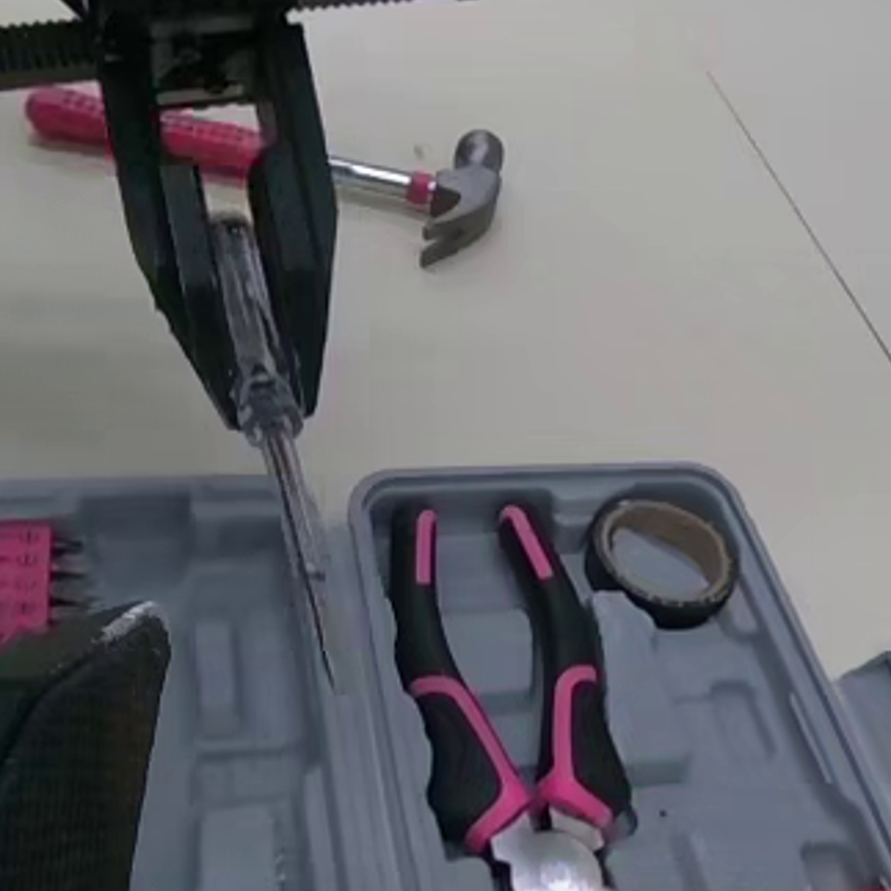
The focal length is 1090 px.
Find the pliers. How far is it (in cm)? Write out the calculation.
Pixel: (542, 831)
Edge pixels: (440, 825), (628, 781)
Size in pixels = √((628 - 440)² + (825 - 781)²) = 193 px
Real size ≈ 4.7 cm
Distance from the camera = focal length · real size / size in pixels = 1090 · 4.7 / 193 = 26.5 cm
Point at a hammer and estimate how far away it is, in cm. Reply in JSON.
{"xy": [462, 197], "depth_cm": 41.2}
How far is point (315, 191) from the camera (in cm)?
21.0
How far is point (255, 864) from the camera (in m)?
0.235
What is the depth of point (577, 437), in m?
0.371
